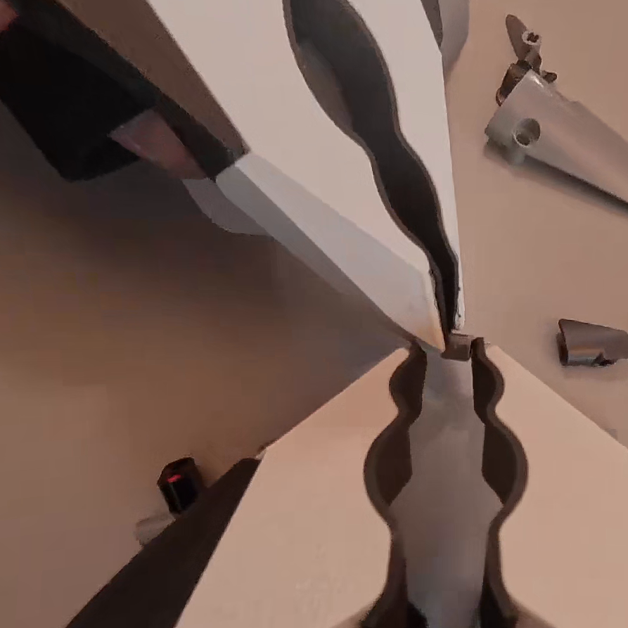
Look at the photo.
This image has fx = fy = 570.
> Guess how far the point at (341, 202) is from the lens. I need it in m.
0.119 meters
> I need to know if the point at (266, 1) is closer than 0.07 meters to the camera. Yes or no?
No
> Guess how far the point at (303, 318) is from the lens. I need it in m.
0.176 meters
> I want to know how far the point at (139, 85) is from the point at (303, 318). I need it in m.
0.083 meters
> Depth estimate for the point at (24, 557), please. I need it in m.
0.155 meters
> I need to know: is the point at (62, 619) nearer the camera than the point at (139, 85) is? Yes or no?
No
